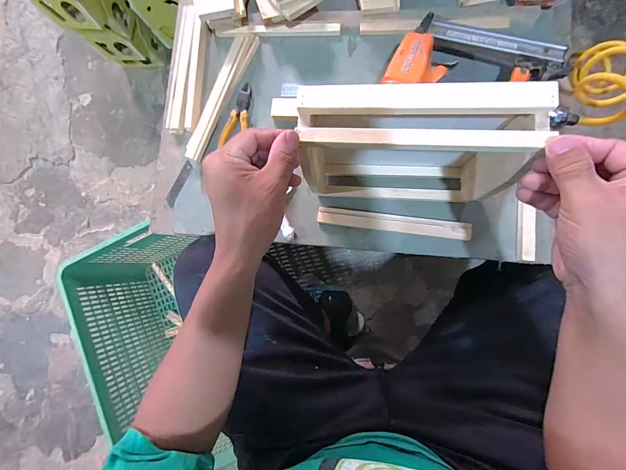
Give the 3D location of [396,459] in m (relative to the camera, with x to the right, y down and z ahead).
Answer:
(0.098, 0.264, 0.347)

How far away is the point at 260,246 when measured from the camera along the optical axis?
0.27 metres

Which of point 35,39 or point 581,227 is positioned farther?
point 35,39

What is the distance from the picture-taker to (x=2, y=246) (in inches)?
43.07

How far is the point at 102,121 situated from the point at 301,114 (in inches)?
45.48

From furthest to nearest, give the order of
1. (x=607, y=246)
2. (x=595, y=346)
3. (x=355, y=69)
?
(x=355, y=69), (x=595, y=346), (x=607, y=246)

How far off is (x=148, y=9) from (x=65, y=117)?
0.56 meters

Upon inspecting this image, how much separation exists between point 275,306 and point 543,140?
0.38 metres

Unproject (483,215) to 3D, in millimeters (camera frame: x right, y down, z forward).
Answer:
(258, -30, 446)

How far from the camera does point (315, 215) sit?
1.582 ft

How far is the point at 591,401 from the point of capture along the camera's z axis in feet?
0.81

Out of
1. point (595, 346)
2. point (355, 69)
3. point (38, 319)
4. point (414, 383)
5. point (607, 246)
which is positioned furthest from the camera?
point (38, 319)

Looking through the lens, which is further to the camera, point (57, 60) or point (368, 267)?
point (57, 60)

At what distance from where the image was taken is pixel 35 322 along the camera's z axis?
3.549ft

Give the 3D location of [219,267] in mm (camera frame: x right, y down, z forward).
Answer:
(-84, 29, 264)

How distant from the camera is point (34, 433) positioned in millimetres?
1087

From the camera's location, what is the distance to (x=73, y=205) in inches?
42.56

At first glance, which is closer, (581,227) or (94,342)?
(581,227)

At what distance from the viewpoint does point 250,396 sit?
1.298ft

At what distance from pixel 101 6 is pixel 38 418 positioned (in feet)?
4.55

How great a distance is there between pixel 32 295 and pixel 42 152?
0.53 metres

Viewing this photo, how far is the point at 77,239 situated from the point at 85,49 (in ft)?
2.37

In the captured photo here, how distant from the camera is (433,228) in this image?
1.460 feet
